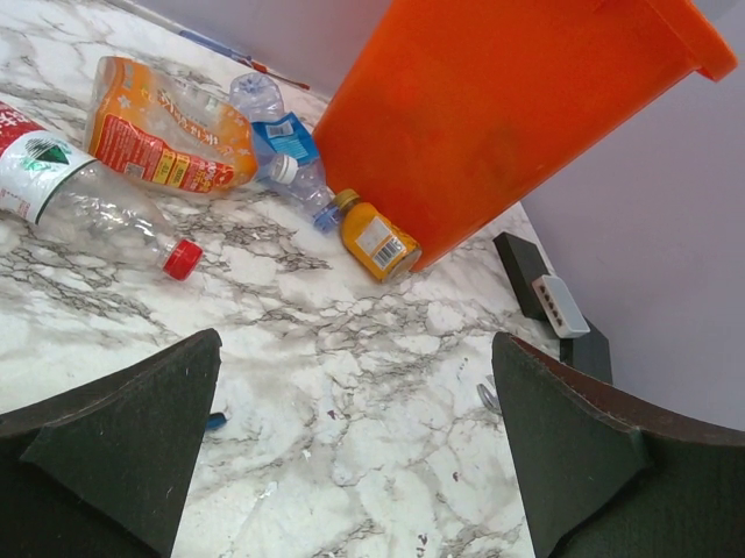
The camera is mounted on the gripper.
Compared with the blue-labelled bottle @ x=285, y=140, the crushed orange-labelled bottle @ x=163, y=134 sits to the left in the photo.
The crushed orange-labelled bottle @ x=163, y=134 sits, compared with the small orange bottle @ x=375, y=240, to the left in the photo.
Measured against the red-capped bottle @ x=87, y=200, the small orange bottle @ x=375, y=240 falls to the right in the image.
